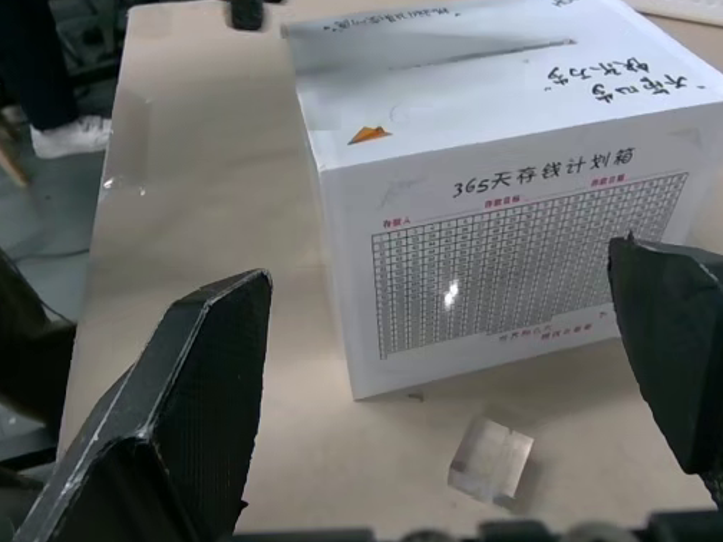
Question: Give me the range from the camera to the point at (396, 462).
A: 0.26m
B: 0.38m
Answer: A: 0.26m

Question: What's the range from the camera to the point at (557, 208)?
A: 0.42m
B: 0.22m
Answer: B: 0.22m

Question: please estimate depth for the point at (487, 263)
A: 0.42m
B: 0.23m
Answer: B: 0.23m

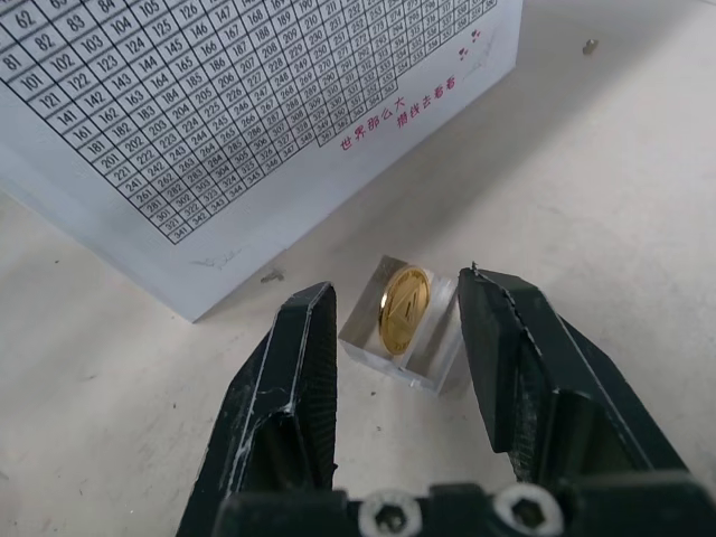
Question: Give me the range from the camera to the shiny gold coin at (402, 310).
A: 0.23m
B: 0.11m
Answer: B: 0.11m

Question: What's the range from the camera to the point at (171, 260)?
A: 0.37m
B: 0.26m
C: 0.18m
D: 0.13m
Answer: D: 0.13m

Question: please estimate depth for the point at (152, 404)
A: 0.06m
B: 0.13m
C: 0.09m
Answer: B: 0.13m

